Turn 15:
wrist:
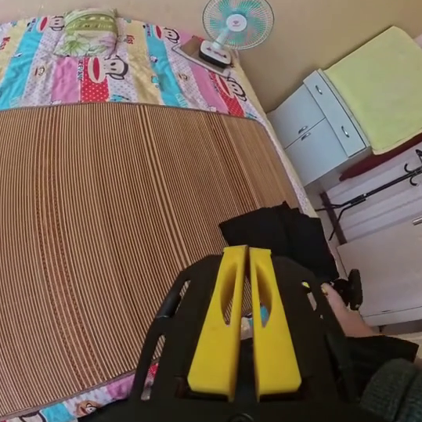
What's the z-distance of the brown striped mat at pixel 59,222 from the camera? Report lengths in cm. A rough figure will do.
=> Maybe 53 cm.
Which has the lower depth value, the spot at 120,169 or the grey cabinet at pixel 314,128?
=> The nearer one is the spot at 120,169.
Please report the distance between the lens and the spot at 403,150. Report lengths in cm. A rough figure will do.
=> I'd estimate 157 cm.
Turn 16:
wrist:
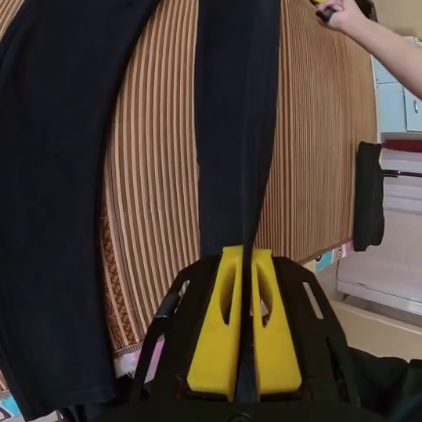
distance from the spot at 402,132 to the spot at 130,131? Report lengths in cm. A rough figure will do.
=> About 211 cm.
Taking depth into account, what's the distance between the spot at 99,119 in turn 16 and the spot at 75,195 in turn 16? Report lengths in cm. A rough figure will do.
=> My estimate is 8 cm.
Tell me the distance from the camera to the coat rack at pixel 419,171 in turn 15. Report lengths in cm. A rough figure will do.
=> 144 cm from the camera.
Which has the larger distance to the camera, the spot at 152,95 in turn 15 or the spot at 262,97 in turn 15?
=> the spot at 262,97 in turn 15
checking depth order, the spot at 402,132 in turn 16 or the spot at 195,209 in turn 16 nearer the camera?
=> The spot at 195,209 in turn 16 sits closer.
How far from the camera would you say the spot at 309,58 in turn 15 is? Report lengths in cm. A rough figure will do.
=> Depth: 177 cm.
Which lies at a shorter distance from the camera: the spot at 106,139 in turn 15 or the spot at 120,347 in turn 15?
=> The spot at 120,347 in turn 15, by the look of it.
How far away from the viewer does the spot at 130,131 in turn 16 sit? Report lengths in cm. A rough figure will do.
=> Depth: 24 cm.
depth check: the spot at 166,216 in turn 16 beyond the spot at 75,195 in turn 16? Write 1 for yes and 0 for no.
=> 1
